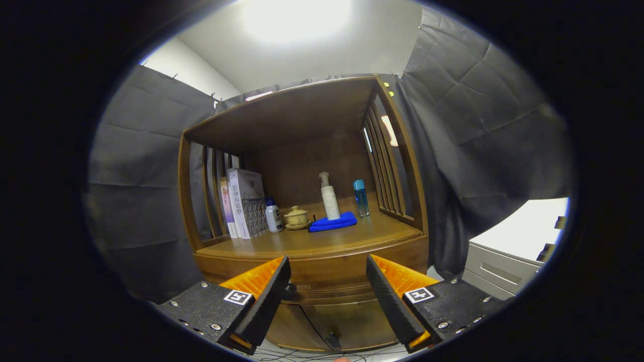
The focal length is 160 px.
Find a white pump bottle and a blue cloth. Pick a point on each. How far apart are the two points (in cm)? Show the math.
White pump bottle: at (329, 200), depth ≈ 54.8 cm
Blue cloth: at (347, 220), depth ≈ 46.1 cm
Difference across the image ≈ 7.8 cm
Depth difference = 54.8 - 46.1 = 8.7 cm
Distance = √(difference across the image² + depth difference²) = √(7.8² + 8.7²) = 11.7 cm
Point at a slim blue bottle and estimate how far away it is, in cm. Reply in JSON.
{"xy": [358, 184], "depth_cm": 53.0}
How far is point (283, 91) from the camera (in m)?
0.304
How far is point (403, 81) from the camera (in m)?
1.071
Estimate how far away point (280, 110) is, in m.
0.378
